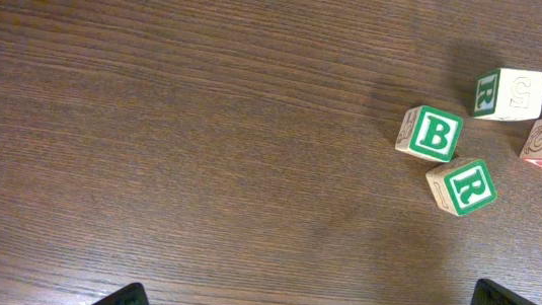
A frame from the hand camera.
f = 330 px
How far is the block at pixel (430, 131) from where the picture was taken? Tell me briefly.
The block at pixel (430, 131) has a depth from the camera of 21.2 cm.
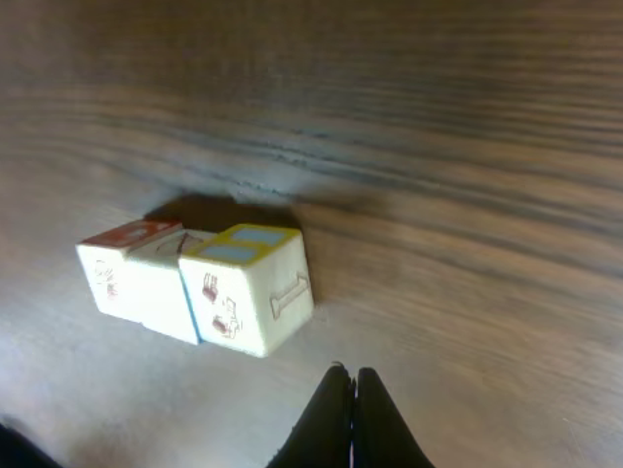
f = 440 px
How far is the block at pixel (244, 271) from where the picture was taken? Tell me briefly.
The block at pixel (244, 271) has a depth from the camera of 13.1 cm.
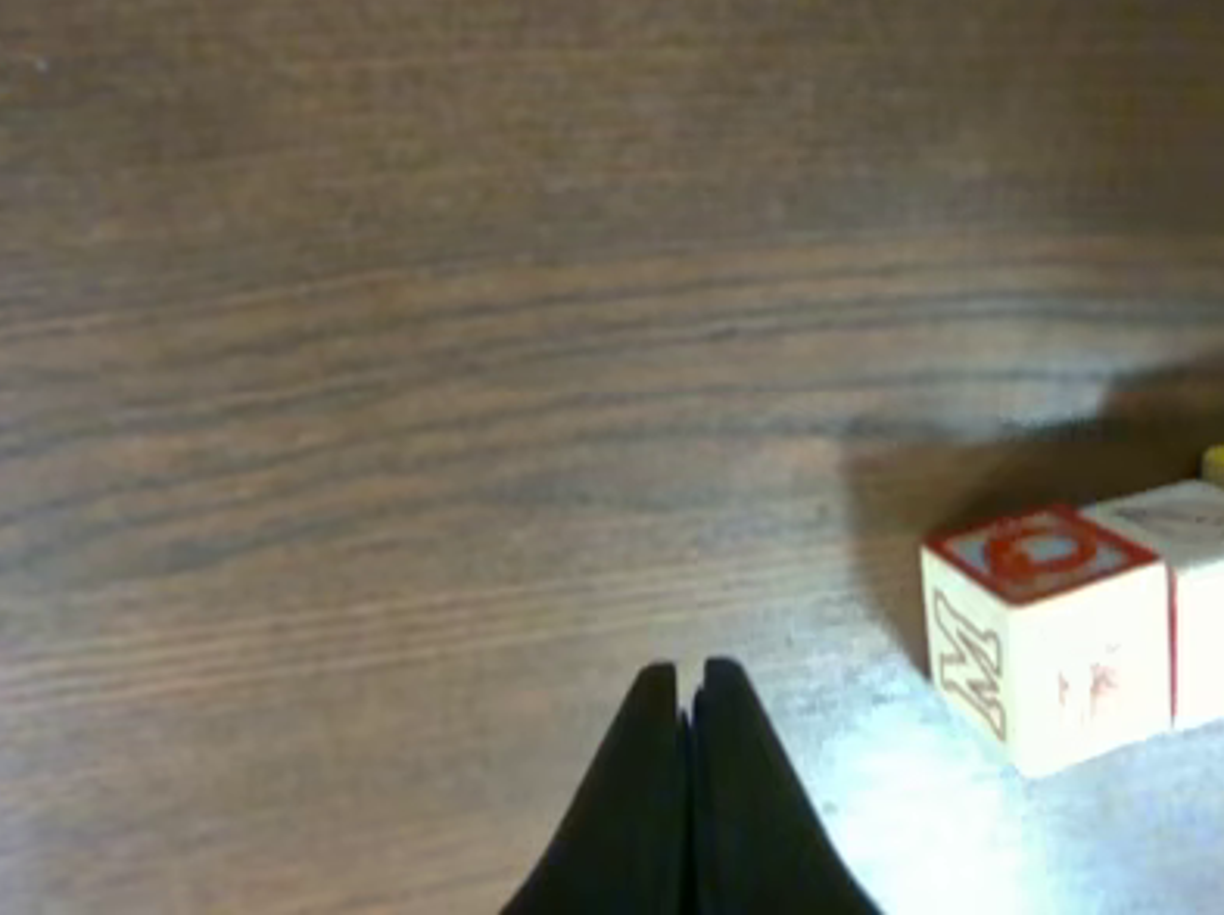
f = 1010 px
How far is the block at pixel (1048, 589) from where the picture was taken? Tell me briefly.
The block at pixel (1048, 589) has a depth from the camera of 16.2 cm.
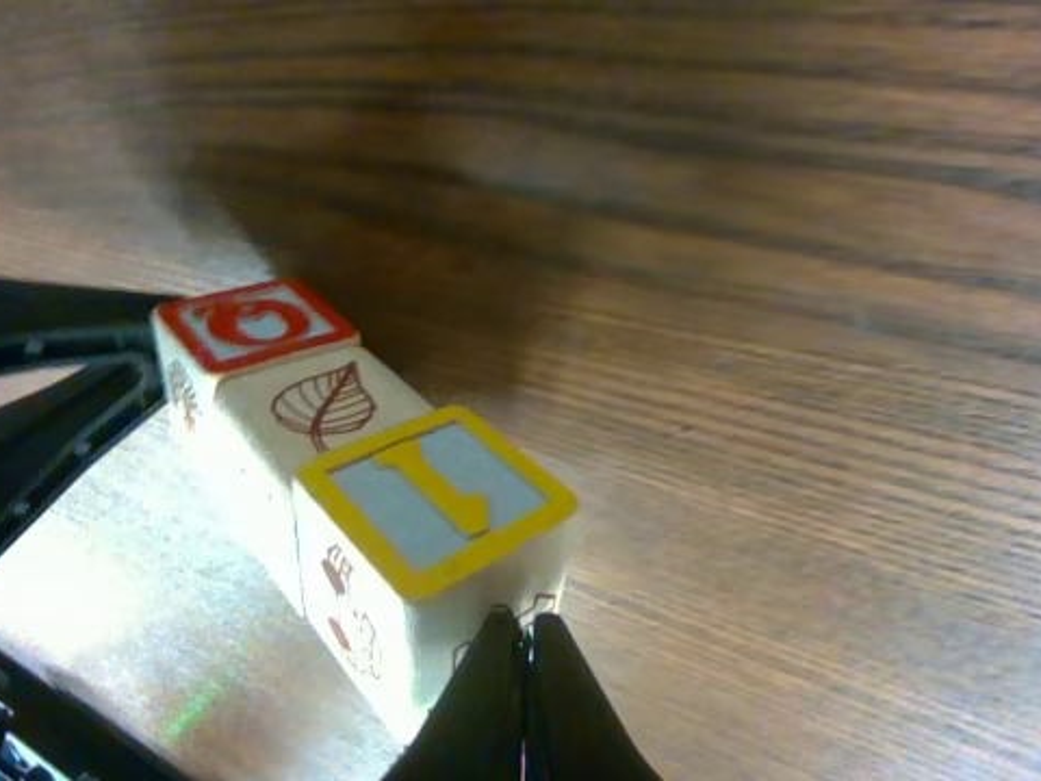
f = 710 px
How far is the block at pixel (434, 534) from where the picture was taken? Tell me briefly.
The block at pixel (434, 534) has a depth from the camera of 8.6 cm.
